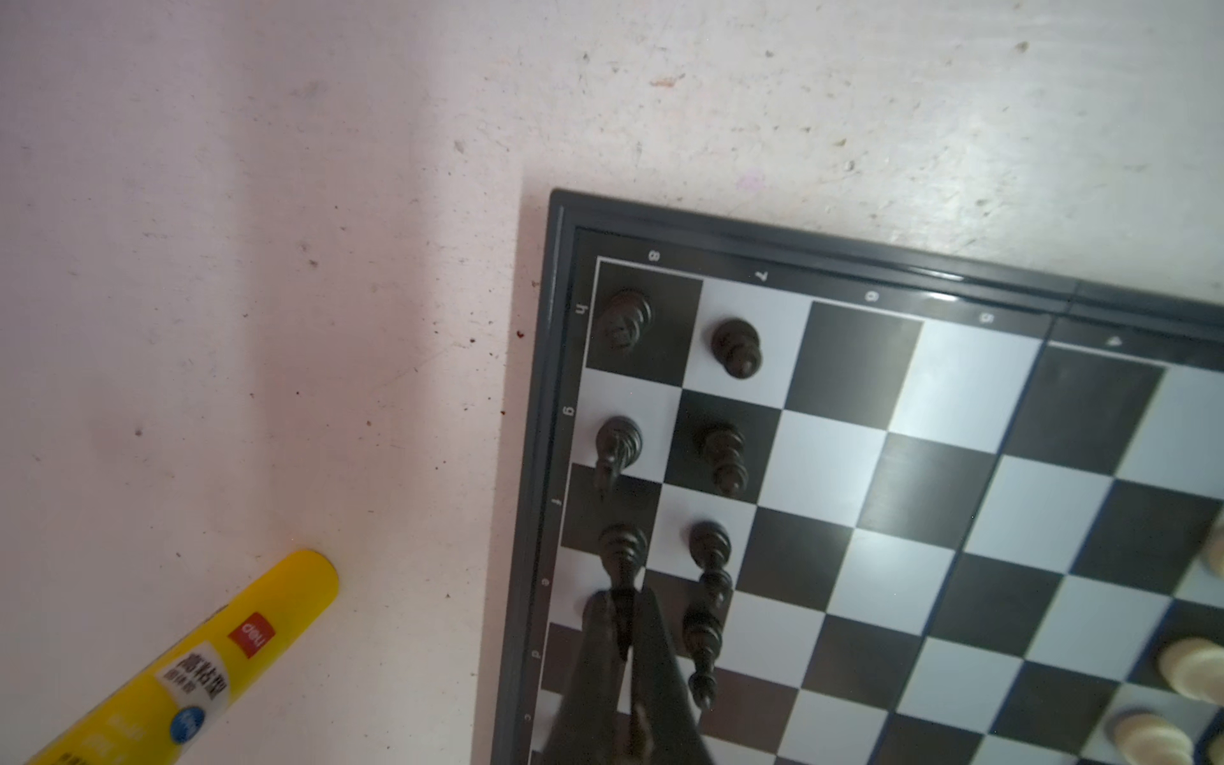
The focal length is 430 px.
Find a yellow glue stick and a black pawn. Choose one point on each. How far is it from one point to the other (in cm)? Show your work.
Yellow glue stick: at (142, 726), depth ≈ 11.2 cm
Black pawn: at (737, 341), depth ≈ 10.7 cm
Offset across the image ≈ 18.1 cm
Depth offset = 11.2 - 10.7 = 0.5 cm
Straight-line distance = √(offset across the image² + depth offset²) = √(18.1² + 0.5²) = 18.1 cm
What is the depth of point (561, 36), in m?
0.118
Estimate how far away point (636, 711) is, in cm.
6.4
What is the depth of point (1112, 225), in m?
0.113
